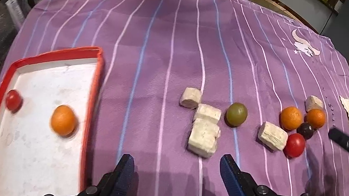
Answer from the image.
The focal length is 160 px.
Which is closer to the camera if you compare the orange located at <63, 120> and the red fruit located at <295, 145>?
orange
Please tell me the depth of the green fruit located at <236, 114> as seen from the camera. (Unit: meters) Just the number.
0.178
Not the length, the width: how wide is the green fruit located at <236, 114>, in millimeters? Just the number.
31
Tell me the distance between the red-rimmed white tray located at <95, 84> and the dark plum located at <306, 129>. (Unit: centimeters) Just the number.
28.2
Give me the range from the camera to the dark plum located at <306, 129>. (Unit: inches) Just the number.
7.2
